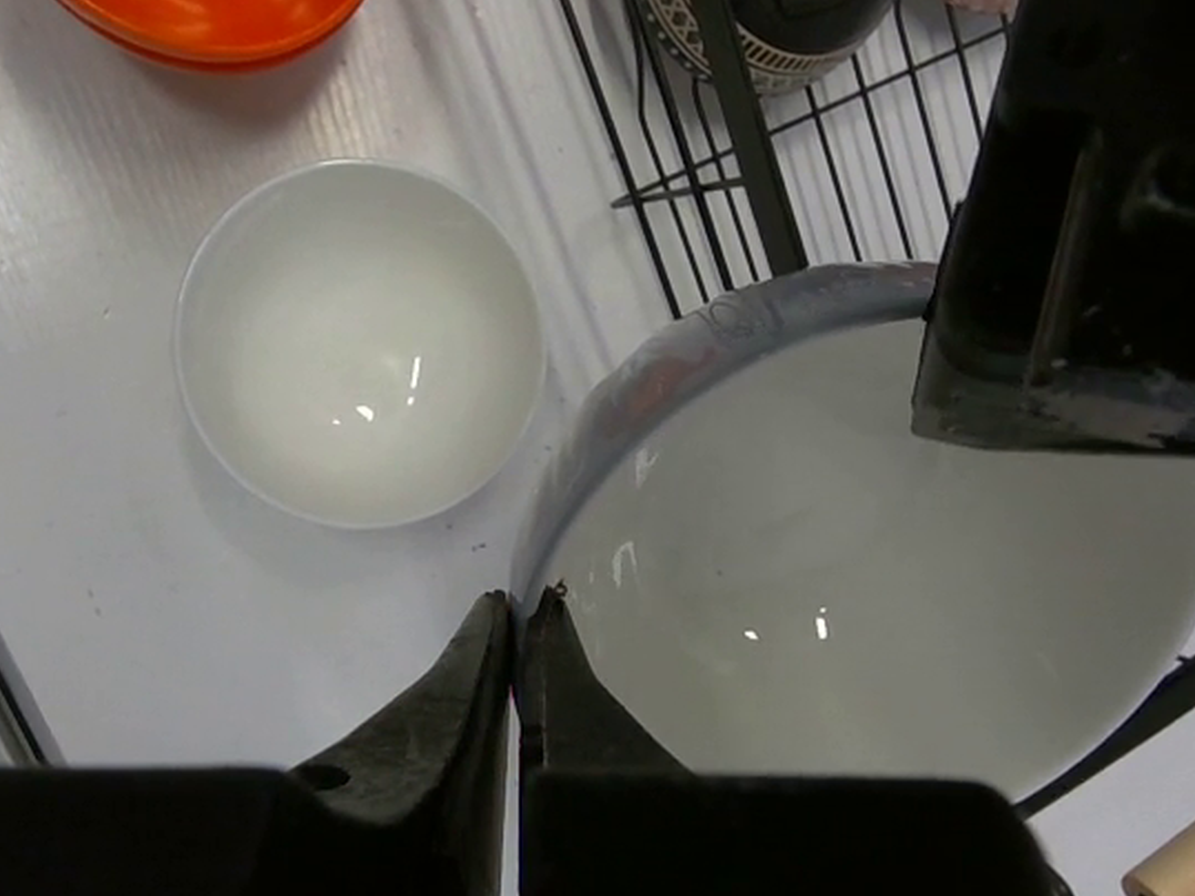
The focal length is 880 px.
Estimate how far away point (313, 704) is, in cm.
36.4
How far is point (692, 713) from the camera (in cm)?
18.1
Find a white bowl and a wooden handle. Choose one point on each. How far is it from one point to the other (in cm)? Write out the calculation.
White bowl: pixel (362, 353), depth ≈ 34.0 cm
Wooden handle: pixel (1189, 874), depth ≈ 26.8 cm
Offset in the image plane ≈ 32.3 cm
Depth offset = 34.0 - 26.8 = 7.2 cm
Straight-line distance = √(offset in the image plane² + depth offset²) = √(32.3² + 7.2²) = 33.1 cm
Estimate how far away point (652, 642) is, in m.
0.180
